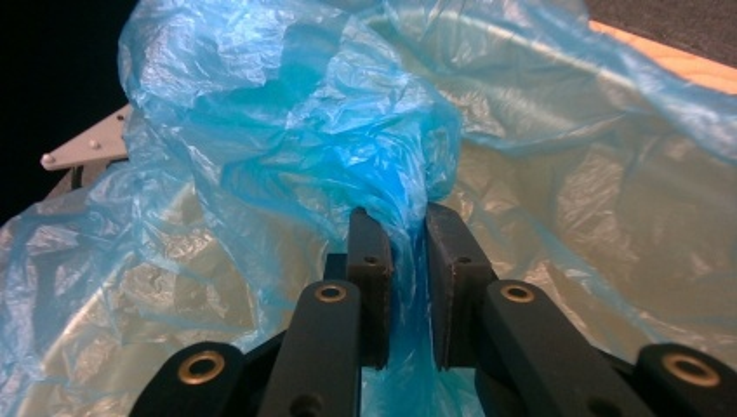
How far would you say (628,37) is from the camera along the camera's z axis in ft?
1.32

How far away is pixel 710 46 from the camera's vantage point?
0.96m

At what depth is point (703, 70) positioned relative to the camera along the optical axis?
0.37m

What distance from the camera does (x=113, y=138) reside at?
28.7cm

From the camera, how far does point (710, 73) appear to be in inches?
14.51
